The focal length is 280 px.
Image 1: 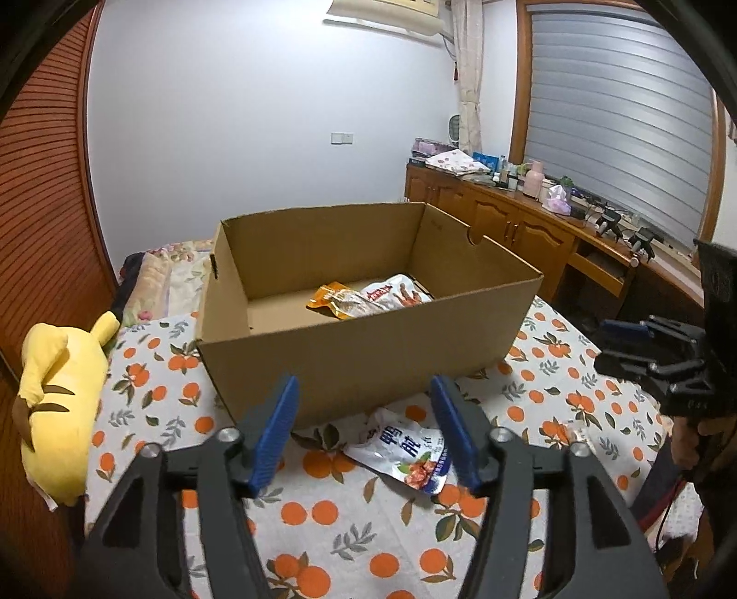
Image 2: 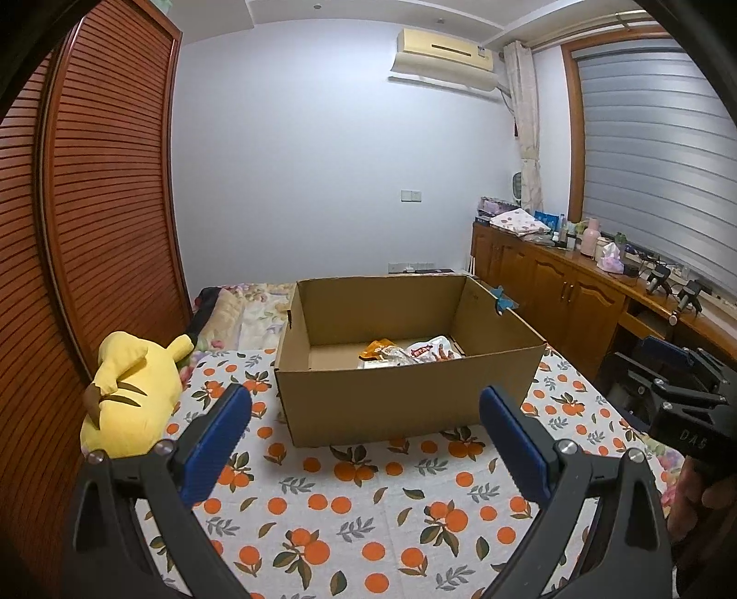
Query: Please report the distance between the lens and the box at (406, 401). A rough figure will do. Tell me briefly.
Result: About 282 mm.
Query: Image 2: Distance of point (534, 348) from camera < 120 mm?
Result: no
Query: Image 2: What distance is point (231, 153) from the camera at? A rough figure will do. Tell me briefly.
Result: Estimated at 1677 mm.
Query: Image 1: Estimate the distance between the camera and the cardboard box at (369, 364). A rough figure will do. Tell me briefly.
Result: Estimated at 208 mm.
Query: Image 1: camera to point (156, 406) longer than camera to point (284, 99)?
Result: no
